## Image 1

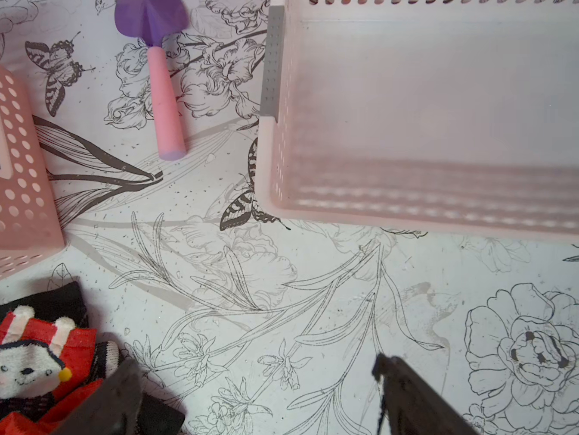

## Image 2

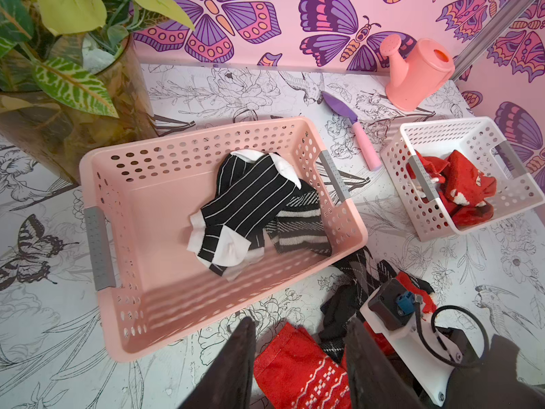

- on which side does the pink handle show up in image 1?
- left
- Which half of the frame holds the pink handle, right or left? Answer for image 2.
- right
